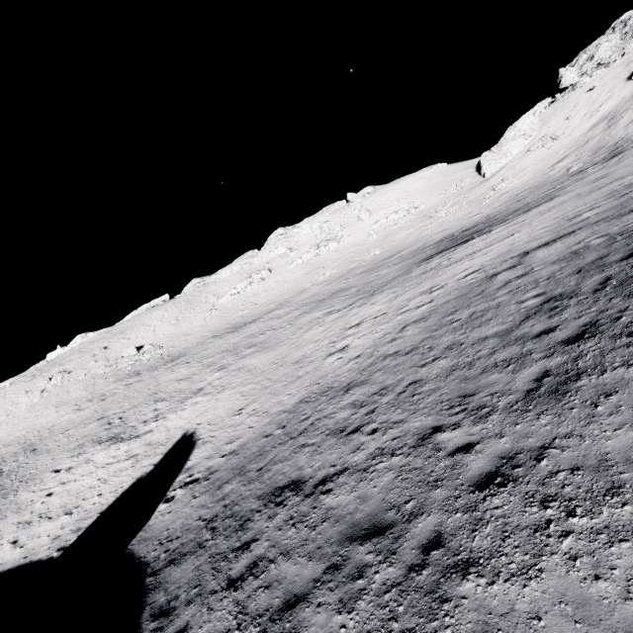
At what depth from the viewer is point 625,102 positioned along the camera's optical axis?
38562mm

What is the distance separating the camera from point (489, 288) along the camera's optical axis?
13570mm

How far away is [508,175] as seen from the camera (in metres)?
48.6

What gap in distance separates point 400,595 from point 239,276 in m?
71.8

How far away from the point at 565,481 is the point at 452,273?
16173mm

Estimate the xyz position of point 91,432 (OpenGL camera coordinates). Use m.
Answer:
(-20.89, -10.79, -29.39)

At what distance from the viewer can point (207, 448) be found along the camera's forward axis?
704 inches

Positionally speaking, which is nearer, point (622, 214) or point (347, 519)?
point (347, 519)

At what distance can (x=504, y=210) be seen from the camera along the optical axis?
35.5 metres

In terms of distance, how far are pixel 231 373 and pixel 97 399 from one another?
2498 centimetres

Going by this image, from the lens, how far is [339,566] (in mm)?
5680

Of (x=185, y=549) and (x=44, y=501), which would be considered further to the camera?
(x=44, y=501)

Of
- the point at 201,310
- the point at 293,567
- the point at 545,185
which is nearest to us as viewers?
the point at 293,567

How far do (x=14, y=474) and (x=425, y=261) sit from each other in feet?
131

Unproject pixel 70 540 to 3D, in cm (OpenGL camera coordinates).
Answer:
(-1214, -1107, -1563)

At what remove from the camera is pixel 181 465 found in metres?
17.6

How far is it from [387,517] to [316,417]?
23.4ft

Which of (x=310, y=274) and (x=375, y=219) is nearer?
(x=310, y=274)

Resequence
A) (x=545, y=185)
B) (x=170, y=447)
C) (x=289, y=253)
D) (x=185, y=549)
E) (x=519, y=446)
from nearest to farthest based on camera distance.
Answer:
(x=519, y=446) < (x=185, y=549) < (x=170, y=447) < (x=545, y=185) < (x=289, y=253)

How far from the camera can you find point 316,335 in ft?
83.7

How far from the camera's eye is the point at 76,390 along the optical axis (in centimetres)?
4675

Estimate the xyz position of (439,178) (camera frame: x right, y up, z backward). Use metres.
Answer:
(26.16, 29.32, -67.25)

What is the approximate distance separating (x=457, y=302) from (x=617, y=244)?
18.4ft
